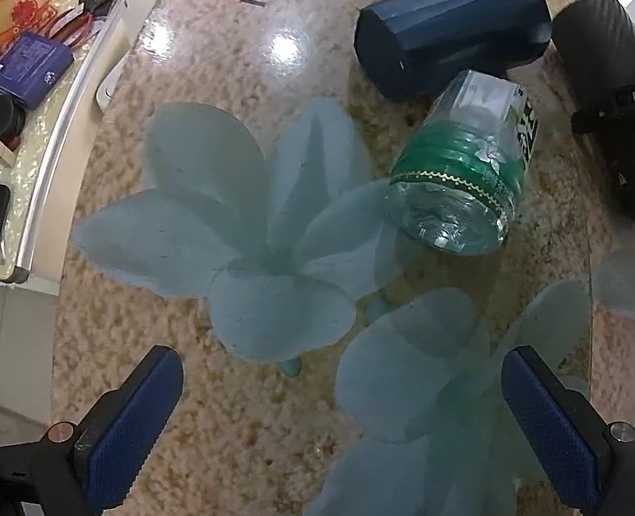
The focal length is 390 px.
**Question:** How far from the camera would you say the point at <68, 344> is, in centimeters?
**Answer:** Approximately 16.9 cm.

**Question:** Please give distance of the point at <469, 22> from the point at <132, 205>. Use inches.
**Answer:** My estimate is 8.2 in.

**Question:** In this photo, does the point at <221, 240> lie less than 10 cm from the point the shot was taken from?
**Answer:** No

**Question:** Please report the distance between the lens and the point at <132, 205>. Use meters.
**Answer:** About 0.188 m from the camera.

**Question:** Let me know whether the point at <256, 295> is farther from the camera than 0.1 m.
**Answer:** Yes

